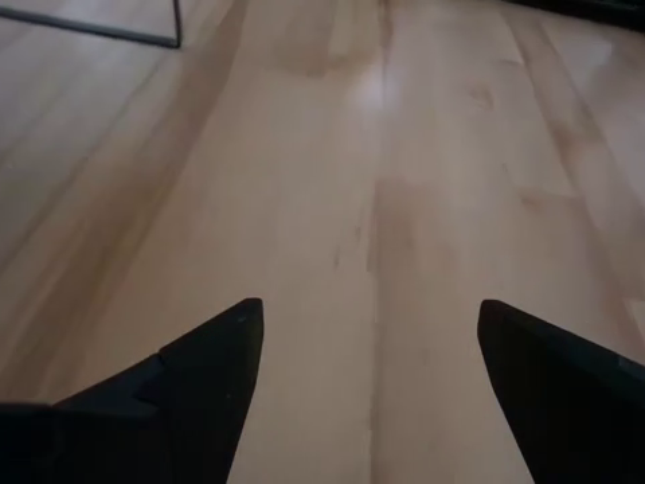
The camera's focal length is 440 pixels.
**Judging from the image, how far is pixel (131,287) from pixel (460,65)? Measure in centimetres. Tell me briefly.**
approx 33.5 cm

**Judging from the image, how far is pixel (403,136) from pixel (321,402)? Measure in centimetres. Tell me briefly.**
approx 19.5 cm

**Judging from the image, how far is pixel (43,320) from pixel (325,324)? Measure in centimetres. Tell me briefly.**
approx 11.5 cm

